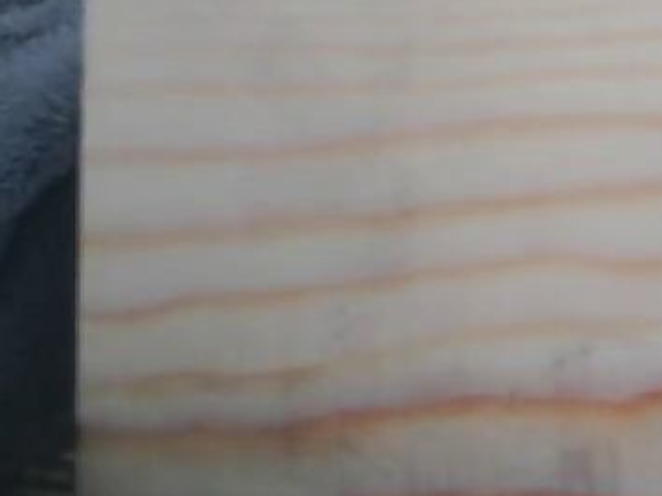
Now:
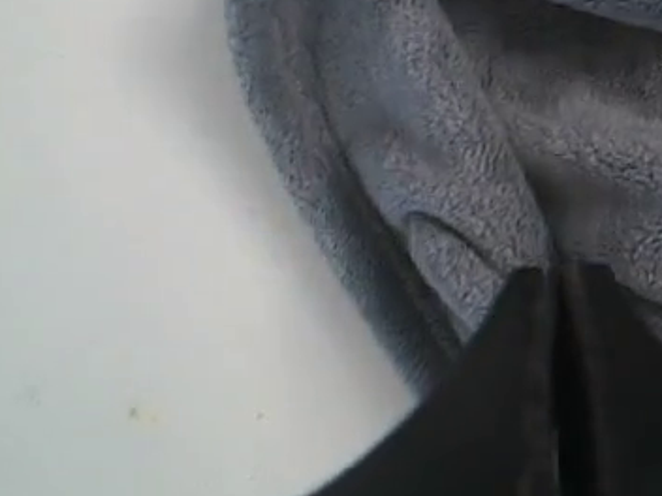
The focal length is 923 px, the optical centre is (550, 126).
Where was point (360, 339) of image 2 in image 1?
out of view
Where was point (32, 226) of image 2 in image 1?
out of view
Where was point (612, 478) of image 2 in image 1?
on the gripper
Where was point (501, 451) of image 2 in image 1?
on the gripper
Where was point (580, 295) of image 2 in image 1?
on the gripper
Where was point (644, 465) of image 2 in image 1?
on the gripper
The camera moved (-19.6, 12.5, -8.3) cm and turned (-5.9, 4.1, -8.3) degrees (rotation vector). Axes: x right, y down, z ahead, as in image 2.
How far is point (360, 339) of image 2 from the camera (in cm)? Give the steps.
Match in image 1: out of view, so can't triangulate
Estimated depth ~ 30.2 cm
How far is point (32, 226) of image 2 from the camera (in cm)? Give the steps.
Match in image 1: out of view, so can't triangulate
Estimated depth ~ 30.5 cm
